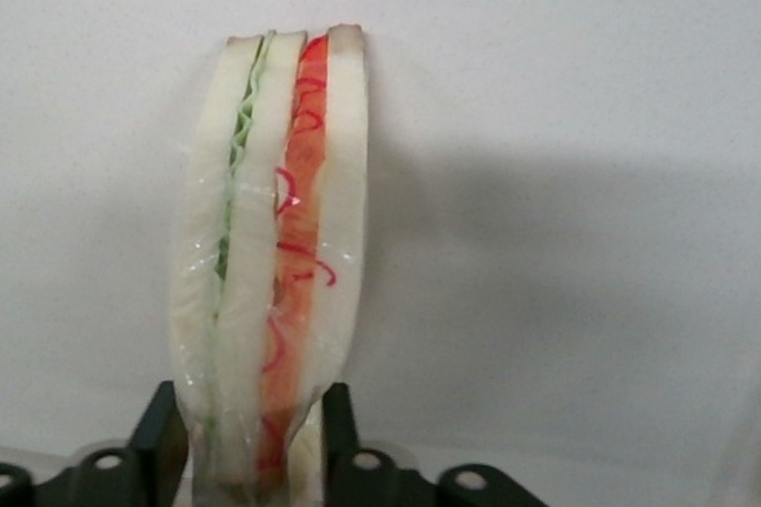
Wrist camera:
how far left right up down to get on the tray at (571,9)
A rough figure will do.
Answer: right: 0.10 m, up: 0.11 m
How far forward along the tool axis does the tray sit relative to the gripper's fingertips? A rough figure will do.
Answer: about 0.05 m
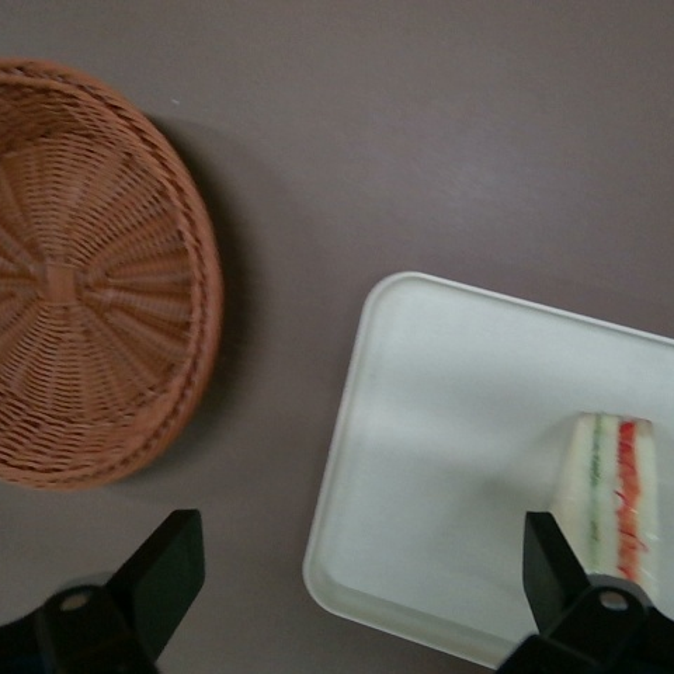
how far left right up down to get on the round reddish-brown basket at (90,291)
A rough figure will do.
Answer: left: 0.23 m, up: 0.05 m
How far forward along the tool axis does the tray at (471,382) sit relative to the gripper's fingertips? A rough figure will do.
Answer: about 0.22 m
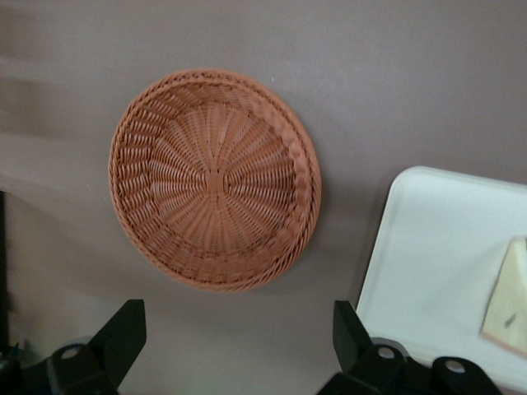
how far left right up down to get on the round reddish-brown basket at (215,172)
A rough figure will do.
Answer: left: 0.06 m, up: 0.05 m
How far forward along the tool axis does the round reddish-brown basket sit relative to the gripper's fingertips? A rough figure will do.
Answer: about 0.30 m
